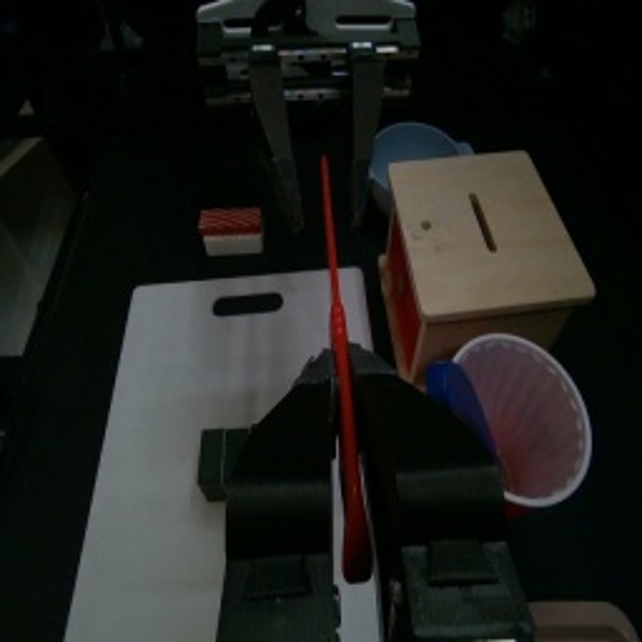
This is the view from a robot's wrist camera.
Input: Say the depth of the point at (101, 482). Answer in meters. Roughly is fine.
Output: Roughly 0.36 meters from the viewpoint.
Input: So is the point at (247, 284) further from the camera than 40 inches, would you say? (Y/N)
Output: N
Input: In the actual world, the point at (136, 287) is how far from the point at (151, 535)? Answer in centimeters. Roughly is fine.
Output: Somewhere around 23 centimeters.
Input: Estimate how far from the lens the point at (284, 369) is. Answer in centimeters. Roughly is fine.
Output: The depth is 42 centimeters.
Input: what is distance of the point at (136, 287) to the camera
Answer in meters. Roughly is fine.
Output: About 0.47 meters.
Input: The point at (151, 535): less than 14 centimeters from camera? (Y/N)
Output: N
